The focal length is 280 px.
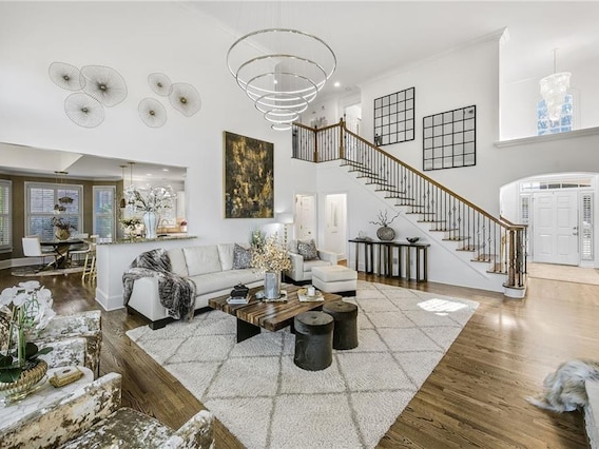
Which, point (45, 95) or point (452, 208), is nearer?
point (45, 95)

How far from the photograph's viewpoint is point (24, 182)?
459cm

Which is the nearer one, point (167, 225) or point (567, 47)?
point (167, 225)

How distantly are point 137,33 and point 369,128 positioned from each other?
6297mm

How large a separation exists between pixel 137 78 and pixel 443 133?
679 cm

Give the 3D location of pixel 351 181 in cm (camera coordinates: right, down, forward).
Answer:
(137, -113, 743)

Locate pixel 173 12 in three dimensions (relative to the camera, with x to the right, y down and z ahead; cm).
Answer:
(-224, -377, 485)

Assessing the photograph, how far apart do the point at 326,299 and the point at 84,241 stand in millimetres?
5316

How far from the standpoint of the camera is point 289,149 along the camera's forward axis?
7244 millimetres

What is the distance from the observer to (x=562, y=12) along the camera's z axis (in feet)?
17.8

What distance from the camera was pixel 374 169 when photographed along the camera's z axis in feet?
26.2

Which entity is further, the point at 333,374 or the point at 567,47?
the point at 567,47

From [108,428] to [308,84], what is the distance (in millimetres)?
9637

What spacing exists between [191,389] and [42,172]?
13.3 ft

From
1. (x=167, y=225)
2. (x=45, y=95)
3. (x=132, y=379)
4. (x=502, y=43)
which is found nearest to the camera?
(x=132, y=379)

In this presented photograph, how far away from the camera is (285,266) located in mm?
3476

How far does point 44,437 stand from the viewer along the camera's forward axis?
3.81 ft

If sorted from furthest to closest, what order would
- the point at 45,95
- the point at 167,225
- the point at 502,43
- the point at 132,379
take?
the point at 502,43
the point at 167,225
the point at 45,95
the point at 132,379

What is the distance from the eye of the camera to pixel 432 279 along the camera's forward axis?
614 cm

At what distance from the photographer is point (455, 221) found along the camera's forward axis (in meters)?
6.56

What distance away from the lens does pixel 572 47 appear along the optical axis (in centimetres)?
653

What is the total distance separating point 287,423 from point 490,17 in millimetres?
7660

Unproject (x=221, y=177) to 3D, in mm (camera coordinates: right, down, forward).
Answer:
(-1597, -961, 5641)
